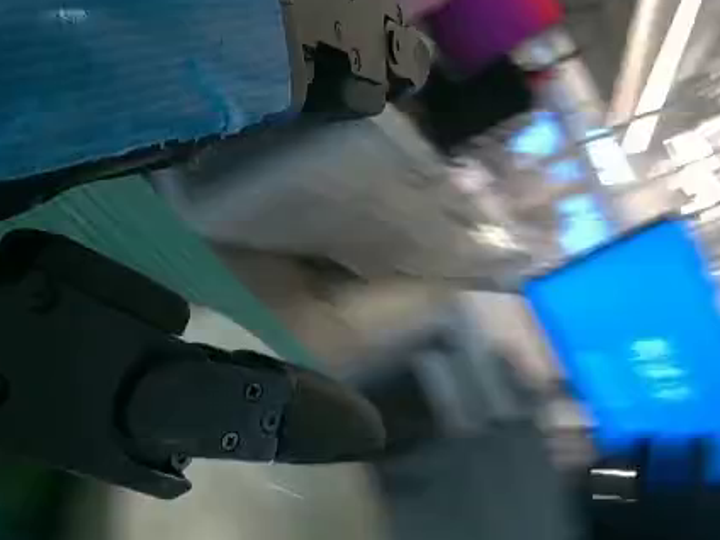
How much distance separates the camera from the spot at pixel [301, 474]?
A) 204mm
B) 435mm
B
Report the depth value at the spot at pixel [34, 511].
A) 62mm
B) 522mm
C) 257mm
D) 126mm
C
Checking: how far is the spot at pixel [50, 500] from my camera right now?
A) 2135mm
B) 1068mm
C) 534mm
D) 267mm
D
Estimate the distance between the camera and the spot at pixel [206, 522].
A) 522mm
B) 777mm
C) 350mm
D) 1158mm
C
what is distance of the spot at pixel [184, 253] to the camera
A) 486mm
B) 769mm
A
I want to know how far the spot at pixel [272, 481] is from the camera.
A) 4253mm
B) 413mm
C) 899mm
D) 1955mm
B
